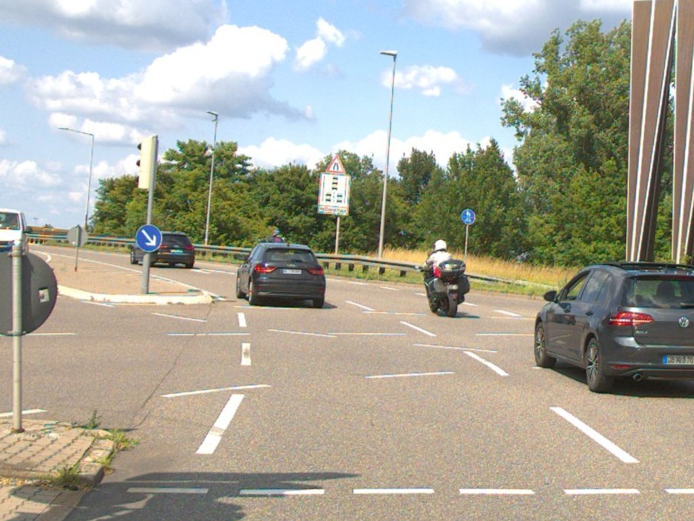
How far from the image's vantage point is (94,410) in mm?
10236

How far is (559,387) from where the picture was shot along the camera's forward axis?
12.9 m

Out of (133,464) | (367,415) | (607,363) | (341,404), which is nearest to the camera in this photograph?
(133,464)

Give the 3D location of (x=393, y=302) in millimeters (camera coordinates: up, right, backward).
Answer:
(-1056, 1214, -28763)

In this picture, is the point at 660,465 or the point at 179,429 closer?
the point at 660,465

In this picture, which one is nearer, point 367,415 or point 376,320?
point 367,415

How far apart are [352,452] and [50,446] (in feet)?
7.16

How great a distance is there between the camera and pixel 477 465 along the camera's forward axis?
7.98 metres

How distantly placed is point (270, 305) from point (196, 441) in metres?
17.3

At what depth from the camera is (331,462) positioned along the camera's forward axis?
811 cm

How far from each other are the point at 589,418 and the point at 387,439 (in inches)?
97.5

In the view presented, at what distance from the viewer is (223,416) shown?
997 cm

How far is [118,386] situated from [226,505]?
5.22 metres

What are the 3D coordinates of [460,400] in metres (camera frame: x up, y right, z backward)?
(-1.42, 1.20, -11.56)

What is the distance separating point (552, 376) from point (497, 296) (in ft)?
64.3

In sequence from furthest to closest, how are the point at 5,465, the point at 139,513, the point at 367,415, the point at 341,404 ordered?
the point at 341,404 > the point at 367,415 > the point at 5,465 > the point at 139,513

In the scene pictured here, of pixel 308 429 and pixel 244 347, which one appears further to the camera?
pixel 244 347

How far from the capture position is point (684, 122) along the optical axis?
145 ft

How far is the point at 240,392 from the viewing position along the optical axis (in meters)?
11.7

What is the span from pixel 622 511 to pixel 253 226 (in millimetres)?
73823

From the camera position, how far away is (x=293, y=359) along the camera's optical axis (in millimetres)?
15129

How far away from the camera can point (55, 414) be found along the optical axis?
387 inches

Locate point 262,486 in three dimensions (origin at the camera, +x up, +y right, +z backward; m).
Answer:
(-1.40, -0.54, -7.26)
